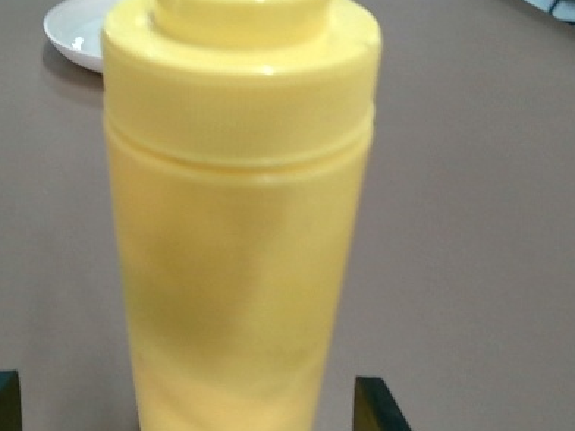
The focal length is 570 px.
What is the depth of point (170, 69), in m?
0.103
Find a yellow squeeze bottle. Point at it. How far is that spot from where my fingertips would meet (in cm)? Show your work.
Where the fingertips would meet: pixel (192, 389), depth ≈ 16.4 cm
Yellow squeeze bottle: pixel (241, 226), depth ≈ 11.7 cm
Ahead = object depth - fingertip depth = 11.7 - 16.4 = -4.7 cm
Right of the fingertips ≈ 1.3 cm
Down from the fingertips ≈ -5.1 cm
Distance = sqrt(ahead^2 + right^2 + down^2) = sqrt((-4.7)^2 + 1.3^2 + (-5.1)^2) = 7.1 cm
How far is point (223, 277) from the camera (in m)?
0.126
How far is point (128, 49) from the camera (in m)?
0.109
